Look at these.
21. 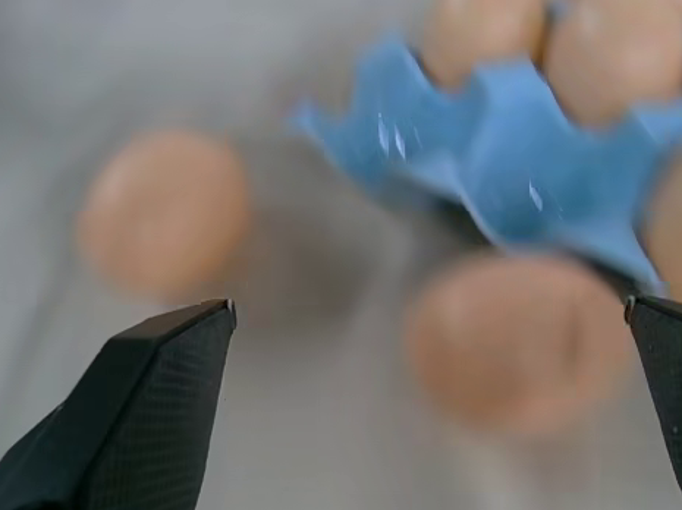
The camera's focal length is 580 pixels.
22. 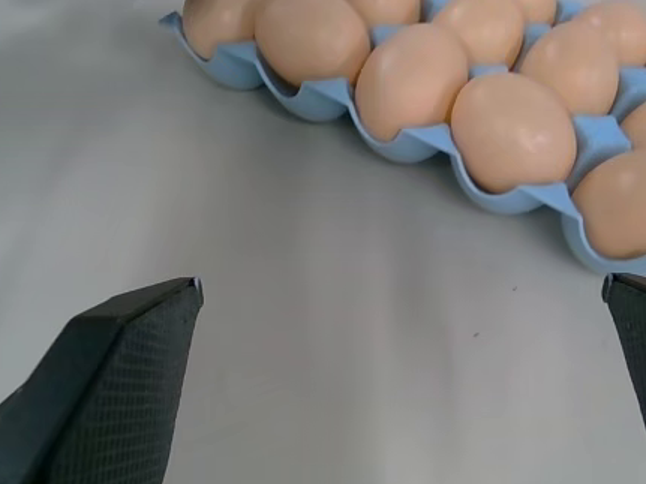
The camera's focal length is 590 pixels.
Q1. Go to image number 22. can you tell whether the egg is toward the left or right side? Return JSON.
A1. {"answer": "right"}

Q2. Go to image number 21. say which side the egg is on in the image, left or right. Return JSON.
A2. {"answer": "left"}

